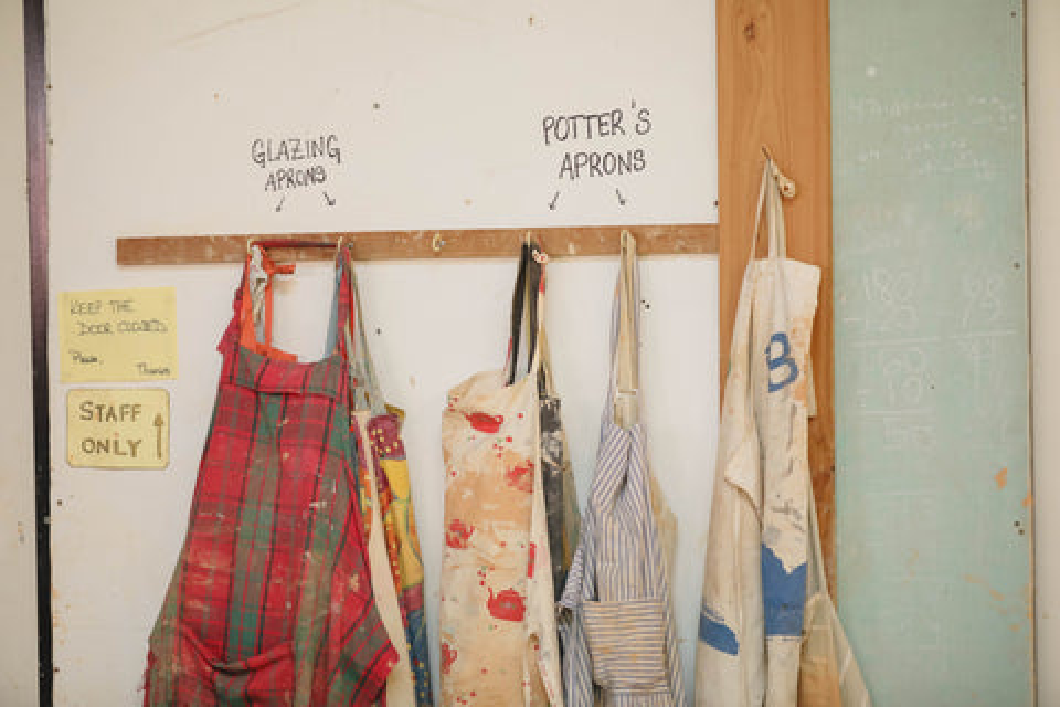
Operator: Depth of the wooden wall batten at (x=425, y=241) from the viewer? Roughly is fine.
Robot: Roughly 1.8 m.
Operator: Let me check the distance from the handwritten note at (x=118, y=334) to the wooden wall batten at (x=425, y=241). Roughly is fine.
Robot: About 0.7 m.
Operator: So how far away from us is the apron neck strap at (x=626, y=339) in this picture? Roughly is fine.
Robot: Depth: 1.7 m.
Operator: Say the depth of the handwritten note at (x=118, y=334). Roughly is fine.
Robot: That's 1.9 m.
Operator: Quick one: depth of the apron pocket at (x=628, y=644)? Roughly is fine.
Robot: 1.6 m from the camera.
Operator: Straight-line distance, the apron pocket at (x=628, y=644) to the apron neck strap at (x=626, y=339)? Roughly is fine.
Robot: Straight line: 0.5 m.
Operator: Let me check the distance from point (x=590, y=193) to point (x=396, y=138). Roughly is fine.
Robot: I get 0.4 m.
